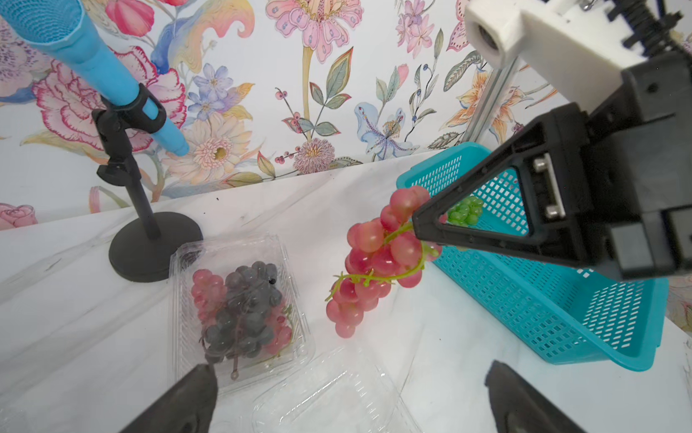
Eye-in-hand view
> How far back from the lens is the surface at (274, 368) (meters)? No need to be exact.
0.32 meters.
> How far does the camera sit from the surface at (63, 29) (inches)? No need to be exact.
8 inches.
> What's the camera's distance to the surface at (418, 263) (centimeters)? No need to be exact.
17 centimeters.
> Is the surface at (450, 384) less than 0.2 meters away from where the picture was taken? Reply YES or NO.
NO.
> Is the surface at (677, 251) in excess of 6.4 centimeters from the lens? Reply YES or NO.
YES.
